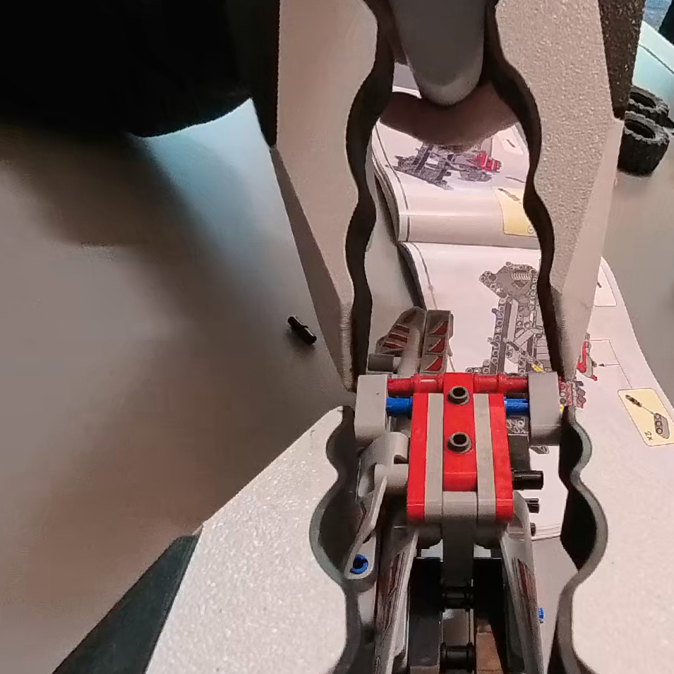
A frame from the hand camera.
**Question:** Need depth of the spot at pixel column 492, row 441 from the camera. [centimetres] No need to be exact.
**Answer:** Somewhere near 13 cm.

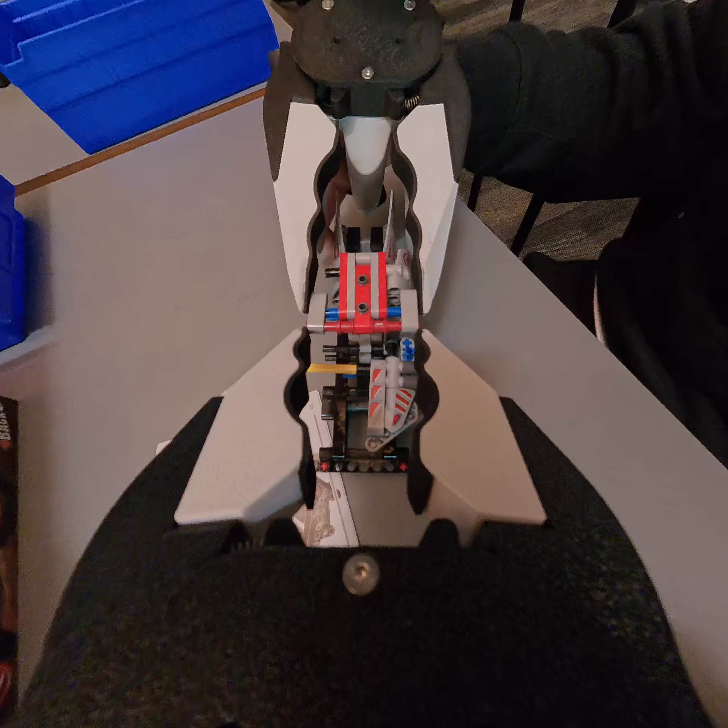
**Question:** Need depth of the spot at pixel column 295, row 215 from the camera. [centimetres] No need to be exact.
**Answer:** Somewhere near 15 cm.

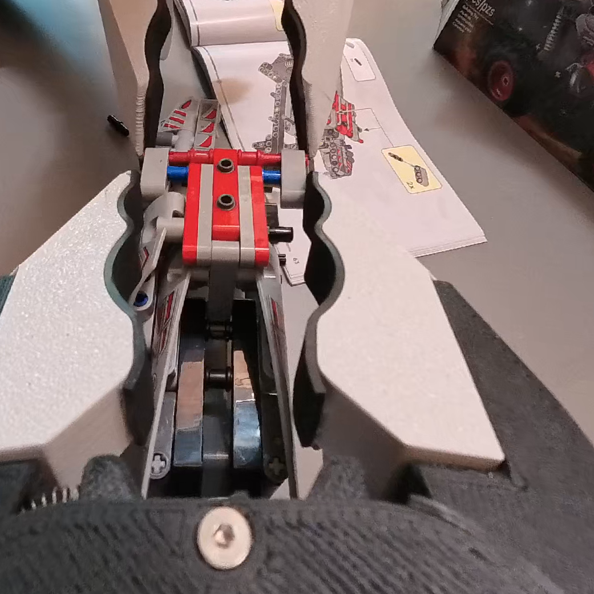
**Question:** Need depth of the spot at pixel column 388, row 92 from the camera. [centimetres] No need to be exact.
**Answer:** Somewhere near 33 cm.

